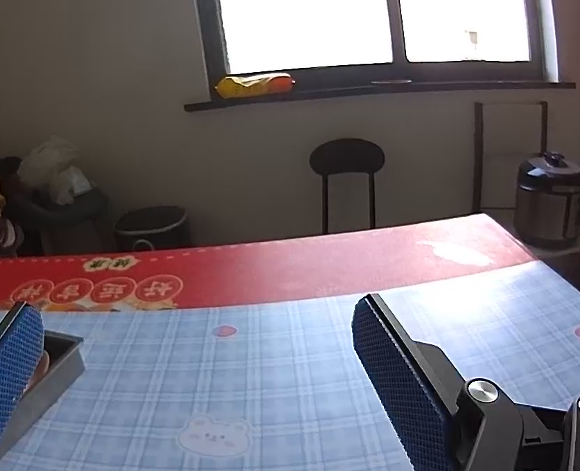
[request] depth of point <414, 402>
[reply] 0.08 m.
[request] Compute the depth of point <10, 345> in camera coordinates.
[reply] 0.08 m.
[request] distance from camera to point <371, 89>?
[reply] 1.36 m.
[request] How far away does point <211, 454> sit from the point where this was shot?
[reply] 0.33 m.
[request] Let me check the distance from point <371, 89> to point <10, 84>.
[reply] 1.27 m.
